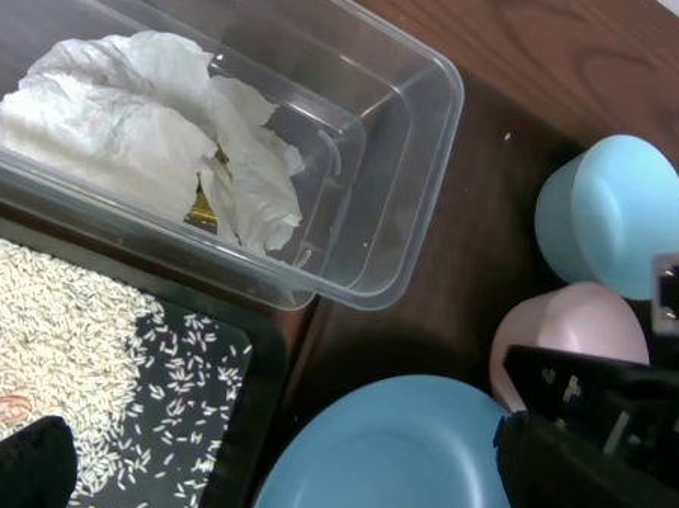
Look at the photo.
Q1. In a straight line, how far is the light-blue bowl at (x=613, y=216) from the fingertips?
A: 58.4 centimetres B: 40.5 centimetres
A1. B

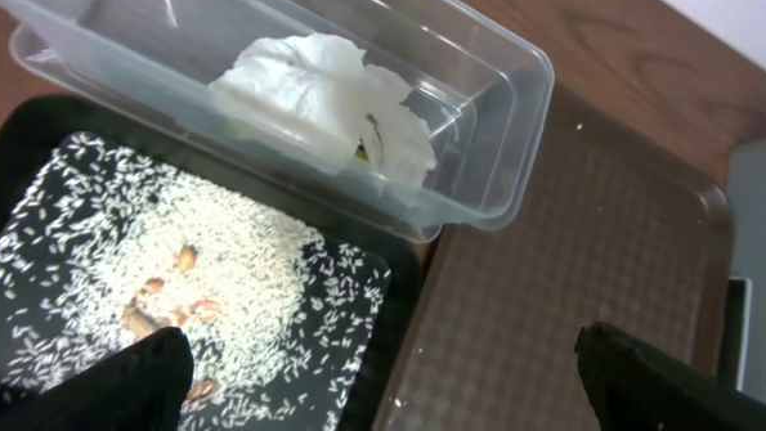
Q2. In a straight line, how far is the black tray at (x=50, y=116) from the fingertips?
A: 54.4 centimetres B: 28.4 centimetres
A2. B

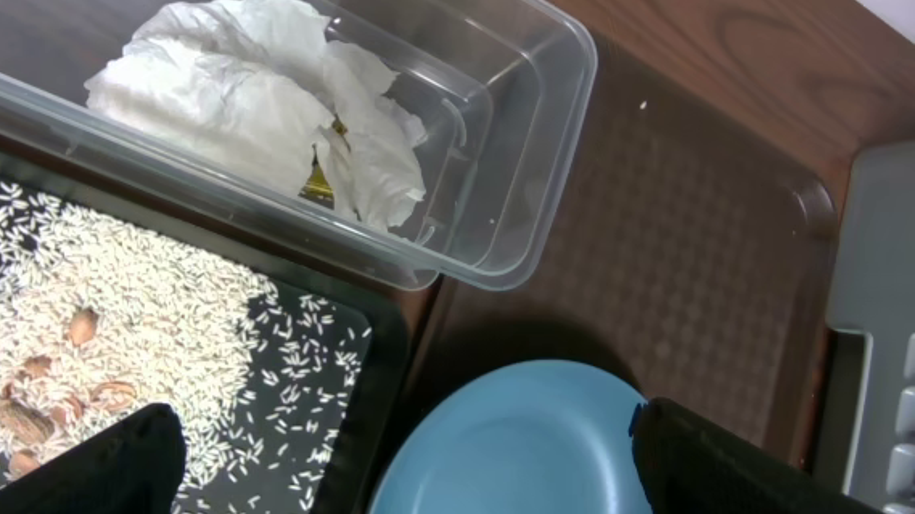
Q3. In a straight line, how far is the black tray at (x=348, y=458) from the fingertips?
A: 21.5 centimetres B: 47.1 centimetres
A3. A

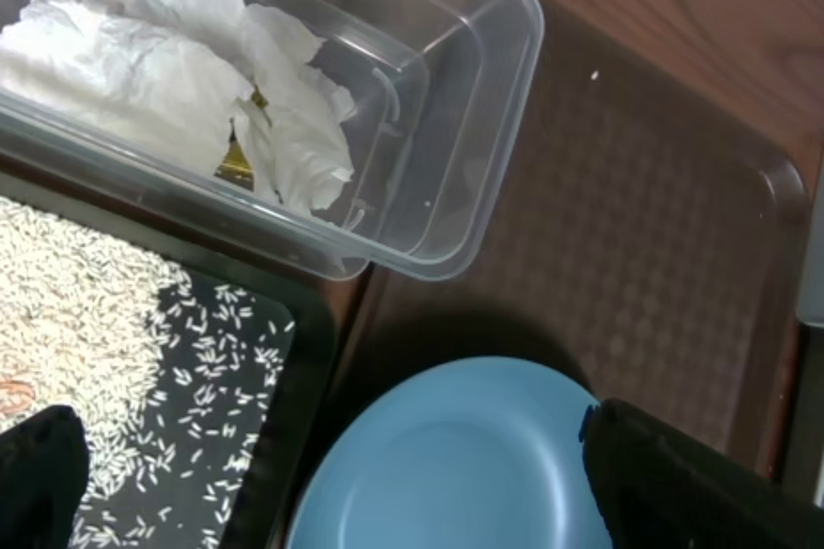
Q4. In a straight line, how far is the tissue at (x=139, y=48) from the fingertips?
A: 17.8 centimetres B: 29.8 centimetres
A4. A

